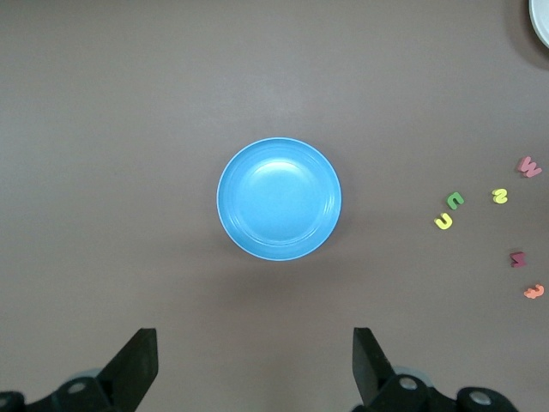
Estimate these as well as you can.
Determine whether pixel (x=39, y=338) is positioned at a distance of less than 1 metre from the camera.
yes
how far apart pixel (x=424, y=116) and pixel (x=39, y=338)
0.764 metres
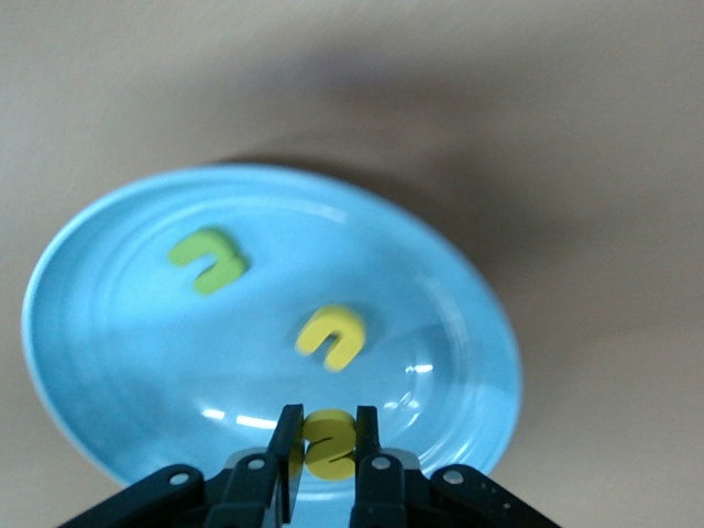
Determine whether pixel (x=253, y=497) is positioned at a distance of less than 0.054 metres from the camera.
no
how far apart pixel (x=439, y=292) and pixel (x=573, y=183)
0.060 metres
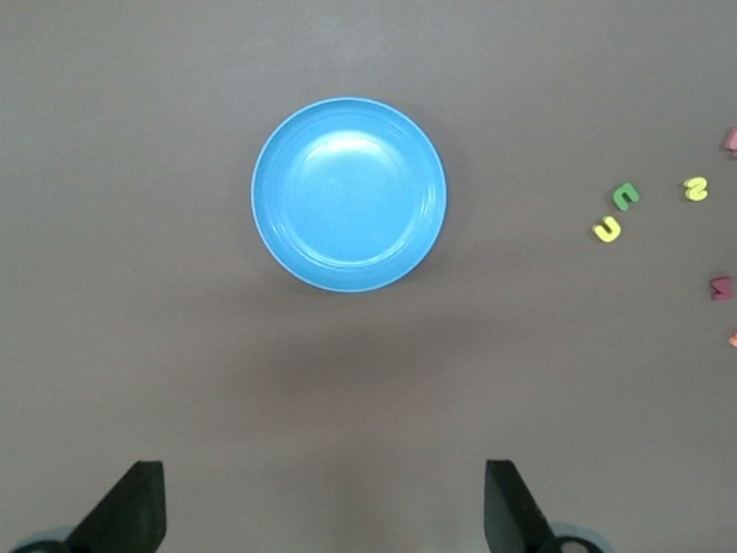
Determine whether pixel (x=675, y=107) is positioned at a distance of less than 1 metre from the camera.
yes
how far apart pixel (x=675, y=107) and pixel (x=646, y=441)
0.385 metres
